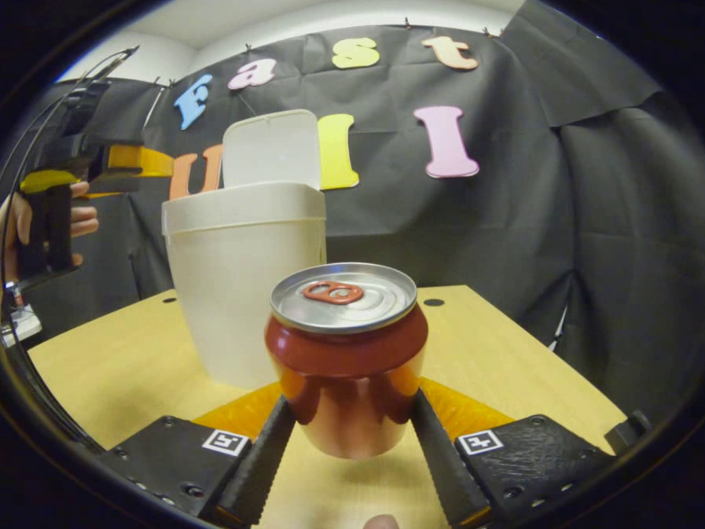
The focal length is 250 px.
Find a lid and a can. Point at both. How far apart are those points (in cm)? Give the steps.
Lid: at (343, 298), depth ≈ 9.2 cm
Can: at (346, 329), depth ≈ 7.6 cm
Offset in the image plane ≈ 0.9 cm
Depth offset = 9.2 − 7.6 = 1.6 cm
Total distance = √(offset in the image plane² + depth offset²) = √(0.9² + 1.6²) = 1.8 cm
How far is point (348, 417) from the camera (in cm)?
8.7
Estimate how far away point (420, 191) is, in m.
0.716
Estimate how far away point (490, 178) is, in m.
0.667
